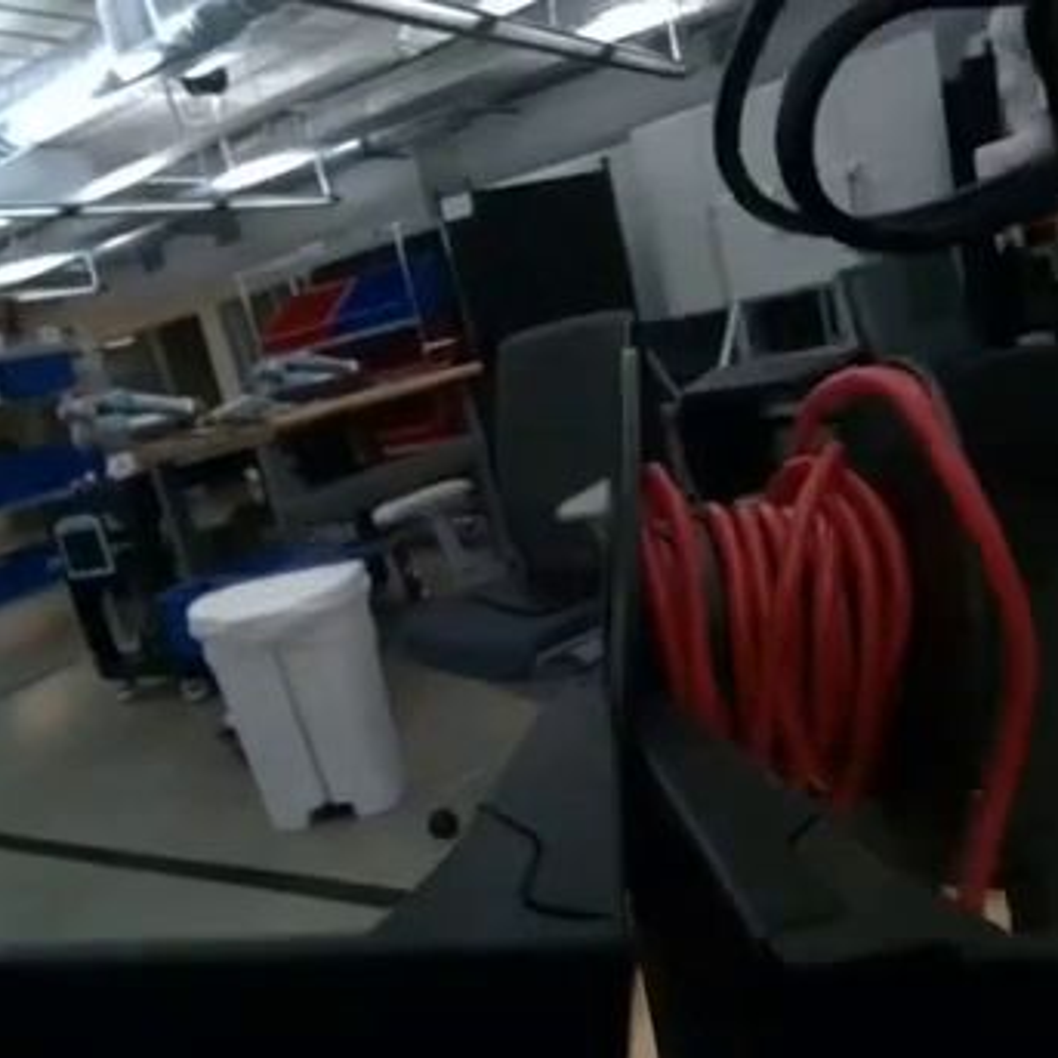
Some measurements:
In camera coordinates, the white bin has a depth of 238 cm.
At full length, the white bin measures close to 58 cm.
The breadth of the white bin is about 39 cm.
